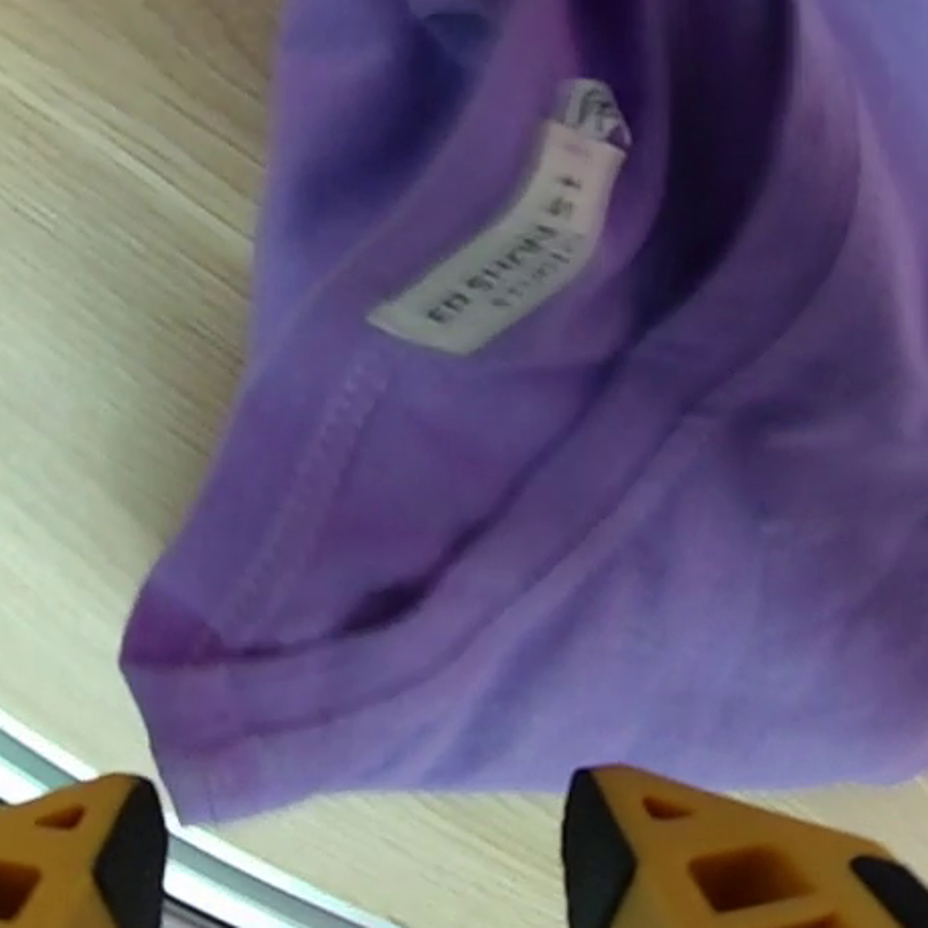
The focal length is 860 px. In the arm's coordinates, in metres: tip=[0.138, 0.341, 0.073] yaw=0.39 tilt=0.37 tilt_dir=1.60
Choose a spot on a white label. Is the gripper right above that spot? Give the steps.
White label: pixel (511, 274)
Going straight down, the gripper lands at: (330, 676)
Offset right in the picture: about 0.021 m
Offset up in the picture: about 0.061 m
Picture right, in the arm's axes = (cos(yaw), sin(yaw)) = (cos(0.39), sin(0.39)) = (0.925, 0.380)
Picture up, in the arm's axes = (-sin(yaw), cos(yaw)) = (-0.380, 0.925)
Move = offset right * picture right + offset up * picture up = 0.021 * (0.925, 0.380) + 0.061 * (-0.380, 0.925) = (-0.004, 0.064) m
Goal = tip + move = (0.138, 0.341) + (-0.004, 0.064) = (0.134, 0.405) m
Length of the move = sqrt((-0.004)^2 + 0.064^2) = 0.064 m
Lined up (within 0.02 m)? 0.064 >= 0.02, so no
